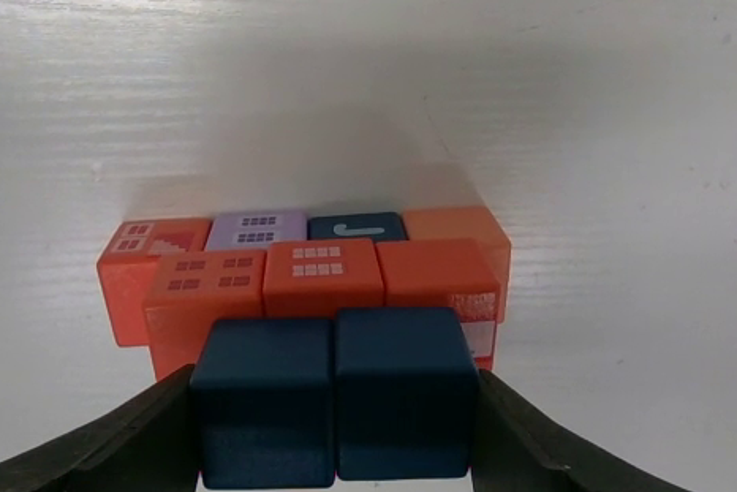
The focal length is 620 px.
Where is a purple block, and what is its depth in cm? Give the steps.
Pixel: (242, 228)
Endpoints: (211, 232), (306, 227)
Apparent size = √((306 − 211)² + (232 − 227)²) = 95 px
Real size ≈ 2.9 cm
Depth = focal length × real size ÷ apparent size = 620 × 2.9 ÷ 95 = 18.9 cm
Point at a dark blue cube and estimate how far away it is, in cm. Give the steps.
Pixel: (380, 227)
Endpoints: (309, 227), (404, 227)
Apparent size = 404 − 309 = 95 px
Real size ≈ 3.0 cm
Depth = focal length × real size ÷ apparent size = 620 × 3.0 ÷ 95 = 19.6 cm
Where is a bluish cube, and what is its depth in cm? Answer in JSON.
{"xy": [260, 385], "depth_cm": 12.9}
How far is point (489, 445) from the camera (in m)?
0.121
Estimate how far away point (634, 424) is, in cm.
26.3
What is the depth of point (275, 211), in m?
0.201
